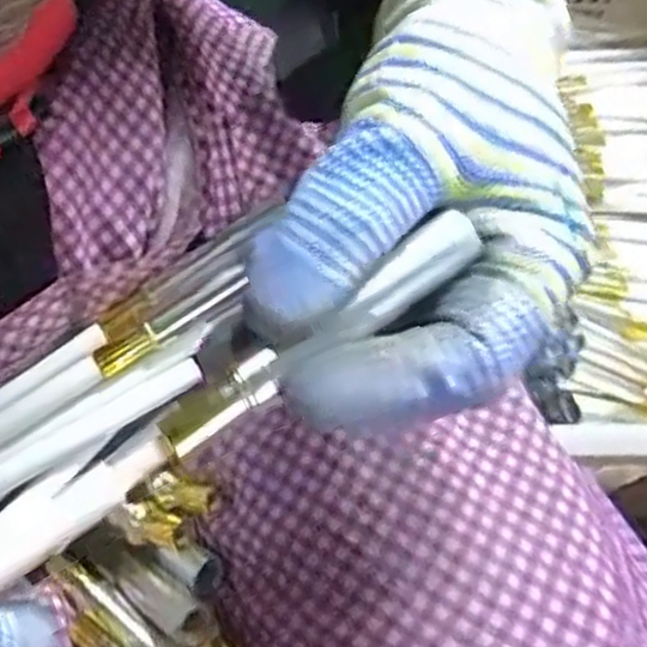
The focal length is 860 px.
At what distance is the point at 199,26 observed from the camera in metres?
0.36

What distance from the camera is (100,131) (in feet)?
1.03

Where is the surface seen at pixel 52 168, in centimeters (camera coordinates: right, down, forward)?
(-9.7, -5.5, 29.8)

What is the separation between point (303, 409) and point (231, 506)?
12.3cm

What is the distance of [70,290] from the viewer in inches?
12.45

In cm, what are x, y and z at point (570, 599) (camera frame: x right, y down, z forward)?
(7.4, 8.1, 27.6)

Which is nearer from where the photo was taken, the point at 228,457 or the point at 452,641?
the point at 452,641

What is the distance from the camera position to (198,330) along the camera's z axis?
1.081 ft

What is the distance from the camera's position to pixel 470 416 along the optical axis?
0.31 m

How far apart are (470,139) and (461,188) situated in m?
0.01

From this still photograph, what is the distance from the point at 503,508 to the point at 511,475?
0.045ft

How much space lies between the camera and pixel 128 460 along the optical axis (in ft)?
0.65

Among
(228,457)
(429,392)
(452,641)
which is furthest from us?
(228,457)

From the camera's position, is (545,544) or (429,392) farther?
(545,544)

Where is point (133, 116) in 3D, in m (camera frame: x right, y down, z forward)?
(-0.073, -0.079, 0.319)

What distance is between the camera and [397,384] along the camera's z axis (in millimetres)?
195

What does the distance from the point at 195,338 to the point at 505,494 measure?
123 mm

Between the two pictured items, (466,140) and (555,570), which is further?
(555,570)

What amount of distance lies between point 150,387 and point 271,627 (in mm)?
95

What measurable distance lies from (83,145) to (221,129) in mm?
60

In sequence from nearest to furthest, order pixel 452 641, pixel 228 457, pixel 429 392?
1. pixel 429 392
2. pixel 452 641
3. pixel 228 457

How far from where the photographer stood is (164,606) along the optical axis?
30.7cm

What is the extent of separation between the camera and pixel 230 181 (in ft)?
1.13
